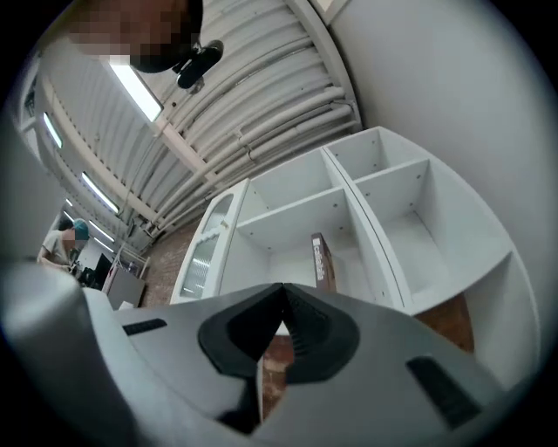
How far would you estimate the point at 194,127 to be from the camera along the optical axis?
117.6cm

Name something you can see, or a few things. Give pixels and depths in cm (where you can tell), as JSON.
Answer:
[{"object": "book", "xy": [320, 263], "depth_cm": 32.5}, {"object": "ribbed glass door", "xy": [202, 254]}]

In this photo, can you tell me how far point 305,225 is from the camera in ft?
1.451

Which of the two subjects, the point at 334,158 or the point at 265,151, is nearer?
the point at 334,158

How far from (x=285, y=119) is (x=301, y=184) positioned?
0.673 m

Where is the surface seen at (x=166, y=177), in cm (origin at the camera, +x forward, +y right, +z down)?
(159.7, -178.7, -66.9)

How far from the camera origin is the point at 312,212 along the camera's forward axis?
0.398 metres

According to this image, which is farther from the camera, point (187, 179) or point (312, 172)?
point (187, 179)

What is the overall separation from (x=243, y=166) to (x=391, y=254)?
4.353ft

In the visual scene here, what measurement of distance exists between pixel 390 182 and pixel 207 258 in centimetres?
62.9

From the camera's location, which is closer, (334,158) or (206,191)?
(334,158)

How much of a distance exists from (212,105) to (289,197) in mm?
1397

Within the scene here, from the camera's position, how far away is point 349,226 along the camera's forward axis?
439 millimetres

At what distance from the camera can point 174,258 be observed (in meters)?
1.334

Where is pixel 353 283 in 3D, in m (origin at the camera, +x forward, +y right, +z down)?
(0.380, 0.238, 0.206)

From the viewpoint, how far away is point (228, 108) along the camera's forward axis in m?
1.059

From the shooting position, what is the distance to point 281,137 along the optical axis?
989mm

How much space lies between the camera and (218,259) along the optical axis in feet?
1.214
